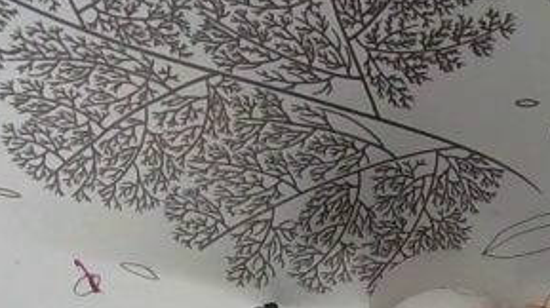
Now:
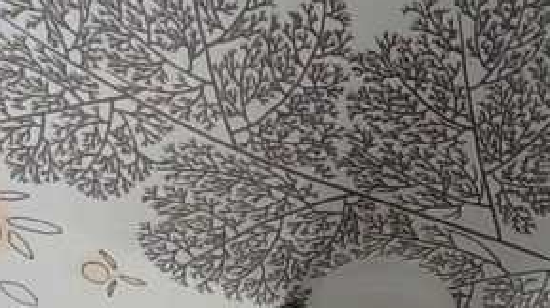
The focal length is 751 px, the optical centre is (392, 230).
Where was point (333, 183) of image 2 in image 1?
[192, 63]
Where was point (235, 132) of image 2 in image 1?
[80, 10]
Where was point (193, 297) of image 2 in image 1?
[71, 208]
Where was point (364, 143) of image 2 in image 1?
[216, 13]
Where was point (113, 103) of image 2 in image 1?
out of view
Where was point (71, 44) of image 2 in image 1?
out of view
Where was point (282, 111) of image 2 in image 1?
out of view
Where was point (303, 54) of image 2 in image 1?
out of view
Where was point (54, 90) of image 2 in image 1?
out of view
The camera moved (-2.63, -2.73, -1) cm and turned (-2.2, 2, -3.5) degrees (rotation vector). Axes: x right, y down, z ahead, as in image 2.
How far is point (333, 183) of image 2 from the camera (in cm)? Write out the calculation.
Match in image 1: (192, 63)
Lens distortion: small
Corrected for the turn = (192, 63) rotated by (2.2, -2, 3.5) degrees = (173, 18)
Parallax in y = 18 - 183 = -165 px
Pixels from centre = 18 - 230 = -212 px
Depth = (focal length · move down - pixels from centre · move ahead) / parallax = (751 · (-2.73) - (-212) · (-1)) / (-165) = (-2050.23 - 212) / (-165) = -2262.23 / (-165) = 13.7 cm
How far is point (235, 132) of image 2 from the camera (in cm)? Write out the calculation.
Match in image 1: (80, 10)
Lens distortion: small
Corrected for the turn = (80, 10) rotated by (2.2, -2, 3.5) degrees = (60, -45)
Parallax in y = -45 - 132 = -177 px
Pixels from centre = -45 - 230 = -275 px
Depth = (focal length · move down - pixels from centre · move ahead) / parallax = (751 · (-2.73) - (-275) · (-1)) / (-177) = (-2050.23 - 275) / (-177) = -2325.23 / (-177) = 13.1 cm
